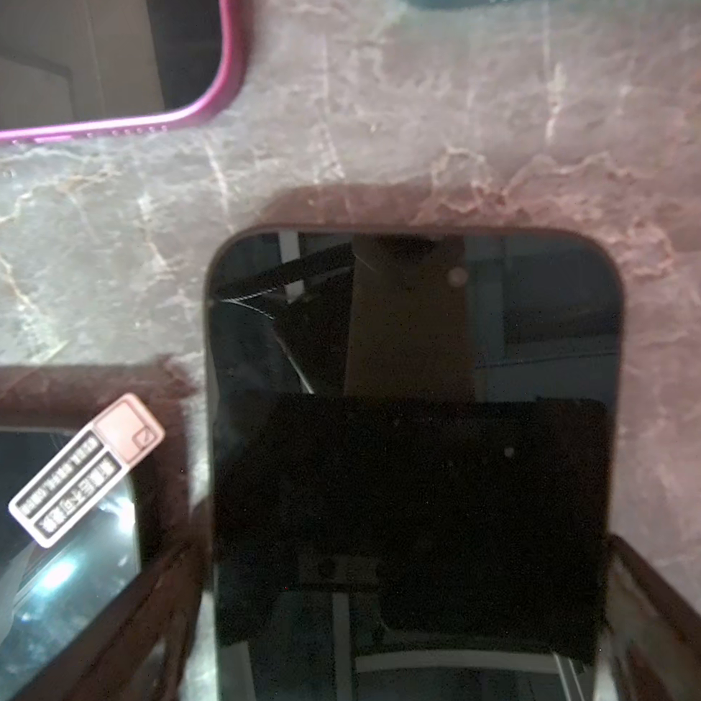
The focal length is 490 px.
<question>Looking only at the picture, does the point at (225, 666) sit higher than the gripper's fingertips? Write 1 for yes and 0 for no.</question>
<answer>0.</answer>
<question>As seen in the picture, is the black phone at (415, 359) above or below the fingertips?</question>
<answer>Above.</answer>
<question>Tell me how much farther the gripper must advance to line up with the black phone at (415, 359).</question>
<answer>Approximately 9 mm.</answer>
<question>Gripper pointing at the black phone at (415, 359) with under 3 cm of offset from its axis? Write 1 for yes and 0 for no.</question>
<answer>0</answer>
